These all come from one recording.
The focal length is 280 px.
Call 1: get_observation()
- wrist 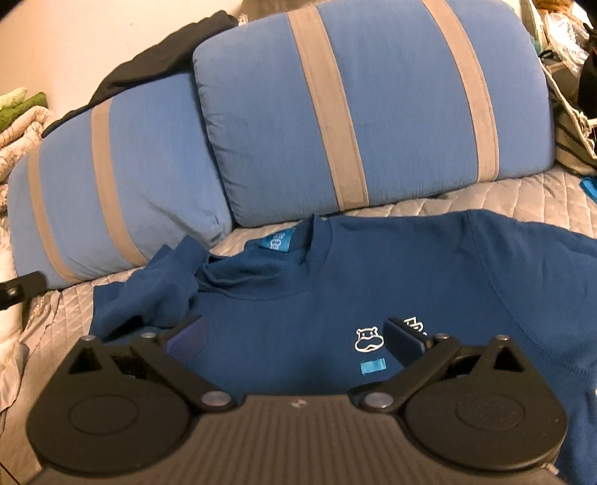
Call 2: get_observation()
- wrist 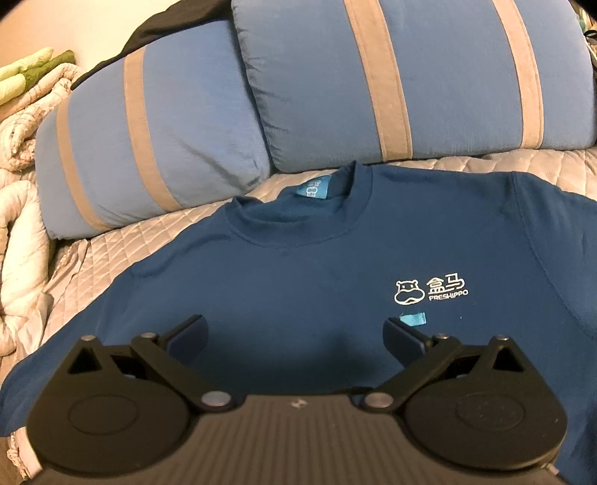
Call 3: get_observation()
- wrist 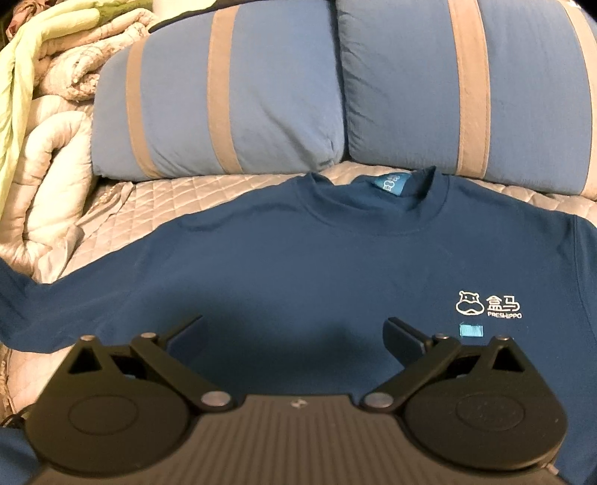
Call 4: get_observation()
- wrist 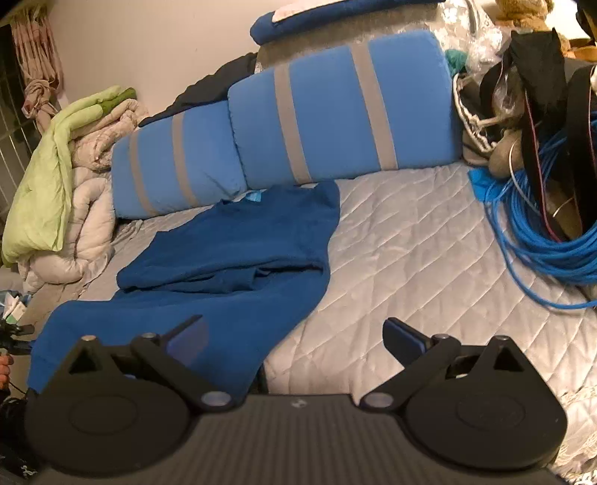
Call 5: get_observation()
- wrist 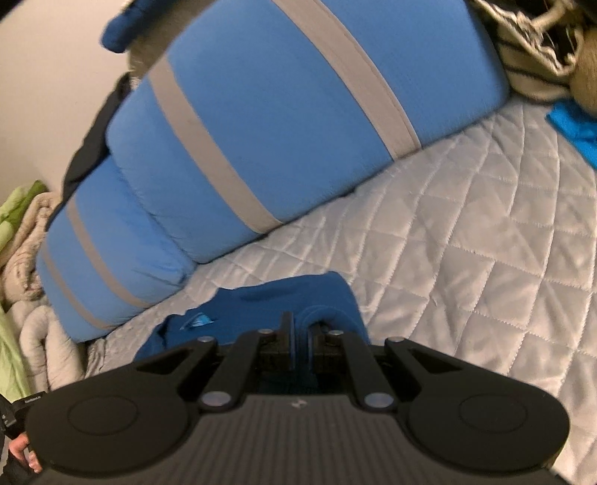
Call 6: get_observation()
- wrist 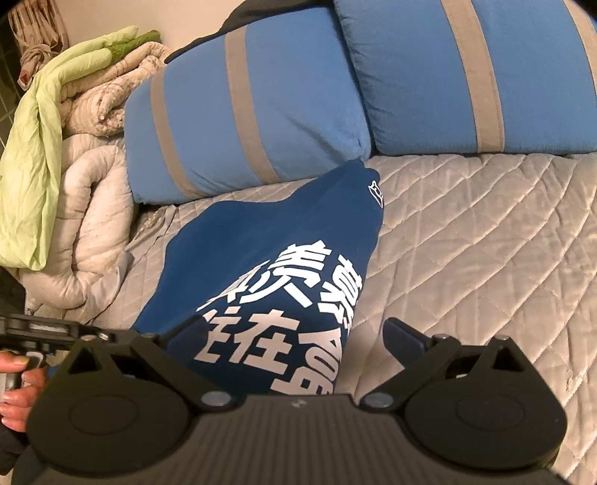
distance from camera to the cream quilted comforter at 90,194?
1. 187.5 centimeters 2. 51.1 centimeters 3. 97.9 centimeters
2
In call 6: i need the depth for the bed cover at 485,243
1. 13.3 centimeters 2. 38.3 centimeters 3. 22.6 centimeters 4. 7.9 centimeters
3
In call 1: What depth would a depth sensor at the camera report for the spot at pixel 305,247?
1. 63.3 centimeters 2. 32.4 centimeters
2
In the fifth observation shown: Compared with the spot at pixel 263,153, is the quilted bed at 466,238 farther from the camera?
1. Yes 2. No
2
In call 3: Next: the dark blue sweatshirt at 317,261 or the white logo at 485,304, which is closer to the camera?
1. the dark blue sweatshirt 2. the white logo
2
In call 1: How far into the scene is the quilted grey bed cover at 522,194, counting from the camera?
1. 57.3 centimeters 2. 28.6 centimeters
2
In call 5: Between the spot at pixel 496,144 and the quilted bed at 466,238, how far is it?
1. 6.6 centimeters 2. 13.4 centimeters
2
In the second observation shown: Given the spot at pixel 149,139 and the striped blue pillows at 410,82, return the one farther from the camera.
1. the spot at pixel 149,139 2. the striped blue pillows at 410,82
1
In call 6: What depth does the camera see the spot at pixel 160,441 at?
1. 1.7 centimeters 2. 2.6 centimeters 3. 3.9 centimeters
3
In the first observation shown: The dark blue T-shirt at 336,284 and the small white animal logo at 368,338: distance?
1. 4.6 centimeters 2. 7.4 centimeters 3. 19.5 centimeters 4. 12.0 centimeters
2
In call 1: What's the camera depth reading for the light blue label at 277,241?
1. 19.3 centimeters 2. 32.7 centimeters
2
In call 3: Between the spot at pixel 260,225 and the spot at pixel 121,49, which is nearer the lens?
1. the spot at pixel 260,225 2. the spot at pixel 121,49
1
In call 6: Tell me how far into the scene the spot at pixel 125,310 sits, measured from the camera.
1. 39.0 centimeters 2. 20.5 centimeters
1
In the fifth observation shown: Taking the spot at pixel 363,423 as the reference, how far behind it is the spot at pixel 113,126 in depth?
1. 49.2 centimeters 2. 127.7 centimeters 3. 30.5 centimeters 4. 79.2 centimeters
3
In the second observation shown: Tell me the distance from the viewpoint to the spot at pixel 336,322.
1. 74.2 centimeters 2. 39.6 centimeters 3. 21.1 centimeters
3
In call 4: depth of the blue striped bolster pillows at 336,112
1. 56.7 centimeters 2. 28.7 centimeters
1
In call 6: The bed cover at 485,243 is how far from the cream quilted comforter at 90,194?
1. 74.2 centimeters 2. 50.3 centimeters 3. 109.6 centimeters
1
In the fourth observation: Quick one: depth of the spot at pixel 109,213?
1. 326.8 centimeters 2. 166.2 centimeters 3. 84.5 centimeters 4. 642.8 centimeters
3
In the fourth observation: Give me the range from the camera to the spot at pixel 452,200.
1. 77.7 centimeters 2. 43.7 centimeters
2
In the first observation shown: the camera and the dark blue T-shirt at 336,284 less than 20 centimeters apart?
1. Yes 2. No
2
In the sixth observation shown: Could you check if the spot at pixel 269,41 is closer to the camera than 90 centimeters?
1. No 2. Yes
2
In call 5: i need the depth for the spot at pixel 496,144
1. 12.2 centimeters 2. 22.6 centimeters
2
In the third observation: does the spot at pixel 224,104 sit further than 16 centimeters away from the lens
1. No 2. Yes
2
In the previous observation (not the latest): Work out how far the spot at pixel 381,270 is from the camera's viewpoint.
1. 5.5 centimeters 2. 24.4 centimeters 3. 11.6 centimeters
2
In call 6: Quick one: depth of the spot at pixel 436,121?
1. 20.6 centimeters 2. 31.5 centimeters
2
